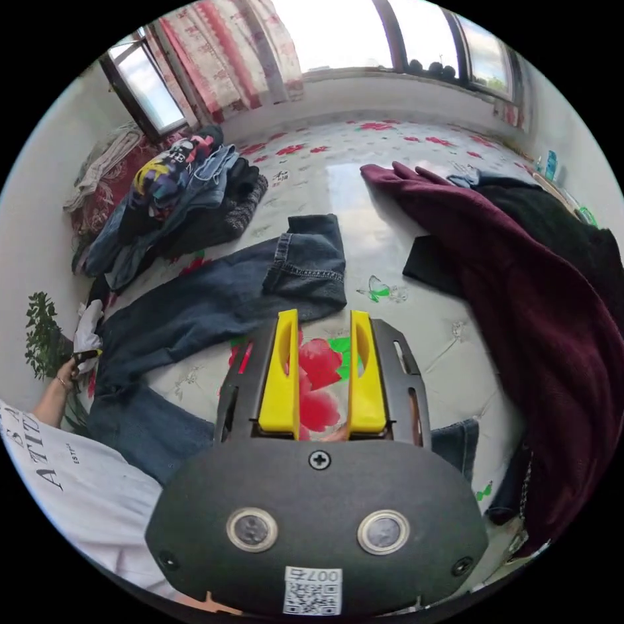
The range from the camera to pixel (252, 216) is 0.548 m.
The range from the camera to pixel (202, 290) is 0.435 m.
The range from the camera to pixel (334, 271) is 0.354 m.
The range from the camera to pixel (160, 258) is 0.633 m.
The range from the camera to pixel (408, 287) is 0.330 m.
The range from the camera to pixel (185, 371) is 0.365 m.
